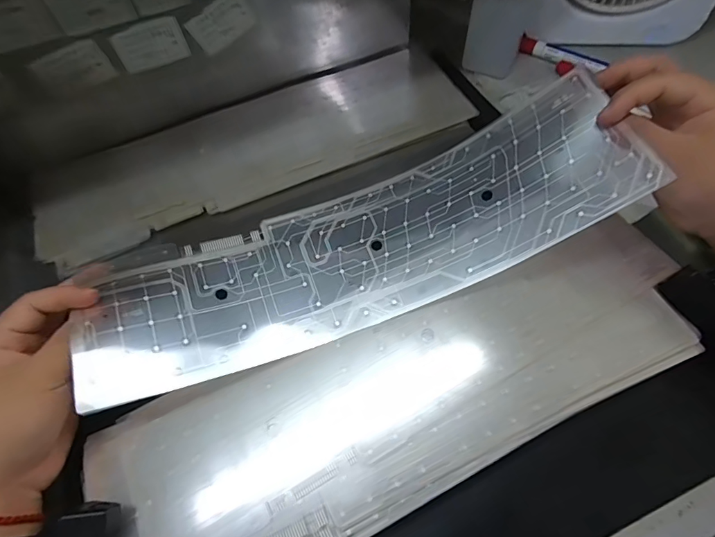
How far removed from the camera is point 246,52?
43.5 cm

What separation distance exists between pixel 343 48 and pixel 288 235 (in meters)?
0.24

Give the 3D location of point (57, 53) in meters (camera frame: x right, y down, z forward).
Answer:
(-0.258, -0.185, 0.372)

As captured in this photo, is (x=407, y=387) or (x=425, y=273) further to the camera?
(x=425, y=273)

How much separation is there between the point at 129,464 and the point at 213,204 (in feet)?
0.75

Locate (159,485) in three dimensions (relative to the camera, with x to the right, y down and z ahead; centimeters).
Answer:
(-12.8, 14.0, 27.5)

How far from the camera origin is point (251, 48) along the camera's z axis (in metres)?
0.43

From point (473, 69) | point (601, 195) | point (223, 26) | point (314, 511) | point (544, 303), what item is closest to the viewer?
point (314, 511)

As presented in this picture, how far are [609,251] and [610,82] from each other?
5.05 inches

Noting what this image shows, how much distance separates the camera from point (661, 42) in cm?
49.7

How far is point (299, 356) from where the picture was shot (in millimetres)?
310

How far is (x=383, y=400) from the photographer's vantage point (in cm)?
28.9

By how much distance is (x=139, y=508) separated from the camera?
0.879ft

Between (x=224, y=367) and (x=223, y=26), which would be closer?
(x=224, y=367)

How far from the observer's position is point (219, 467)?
0.28m

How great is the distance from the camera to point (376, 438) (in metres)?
0.28

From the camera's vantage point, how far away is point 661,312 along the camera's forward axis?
1.039 feet

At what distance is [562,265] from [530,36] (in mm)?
325

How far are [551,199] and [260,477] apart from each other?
10.86 inches

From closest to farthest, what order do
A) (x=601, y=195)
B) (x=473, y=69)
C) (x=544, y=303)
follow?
(x=601, y=195)
(x=544, y=303)
(x=473, y=69)

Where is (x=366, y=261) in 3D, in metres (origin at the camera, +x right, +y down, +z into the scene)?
(0.007, -0.005, 0.335)

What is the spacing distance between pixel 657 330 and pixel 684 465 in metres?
0.09

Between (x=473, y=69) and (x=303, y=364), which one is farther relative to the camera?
(x=473, y=69)
